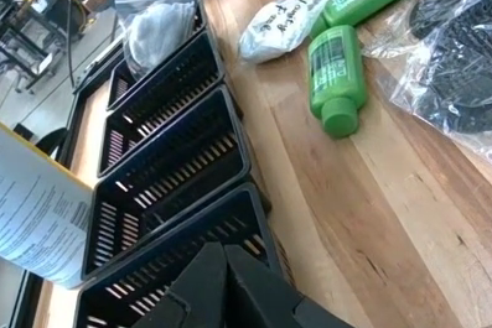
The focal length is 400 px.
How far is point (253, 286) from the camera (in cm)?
7.8
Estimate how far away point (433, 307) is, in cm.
18.0
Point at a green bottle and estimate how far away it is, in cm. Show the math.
Pixel: (338, 92)
Opposite edges: (310, 86), (364, 78)
Size in pixels = √((364 - 310)² + (86 - 78)²) = 55 px
Real size ≈ 3.6 cm
Distance from the camera = focal length × real size / size in pixels = 400 × 3.6 / 55 = 26.2 cm
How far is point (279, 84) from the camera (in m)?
0.36
